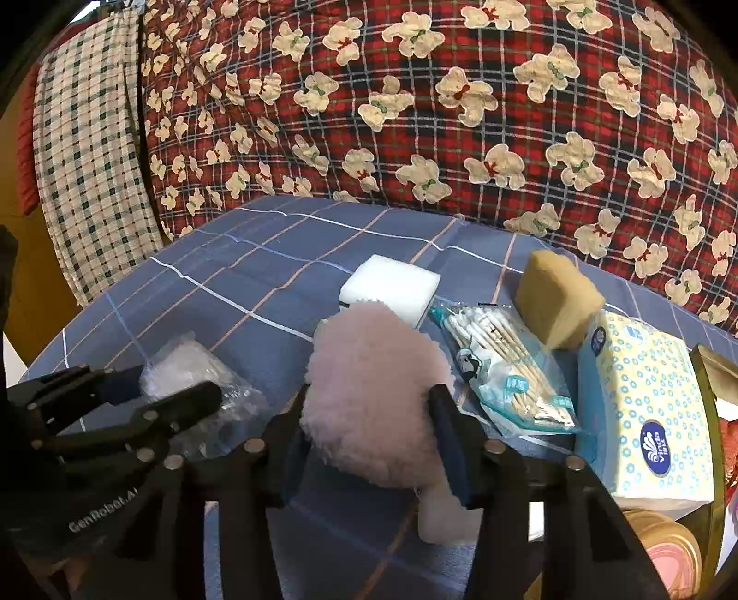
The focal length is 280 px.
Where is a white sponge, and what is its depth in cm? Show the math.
Pixel: (392, 286)
Edges: (348, 278), (432, 300)
Span in the image = √((432 - 348)² + (300 - 278)²) = 87 px
True span ≈ 6.0 cm
Depth = focal length × true span / span in the image = 280 × 6.0 / 87 = 19.3 cm
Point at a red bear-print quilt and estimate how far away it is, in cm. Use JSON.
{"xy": [461, 116], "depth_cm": 25.7}
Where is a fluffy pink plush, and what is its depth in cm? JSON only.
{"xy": [374, 397], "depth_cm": 9.3}
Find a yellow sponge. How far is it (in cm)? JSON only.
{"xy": [558, 300], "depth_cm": 16.5}
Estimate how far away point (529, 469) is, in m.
0.06
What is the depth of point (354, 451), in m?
0.08
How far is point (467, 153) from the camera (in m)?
0.29
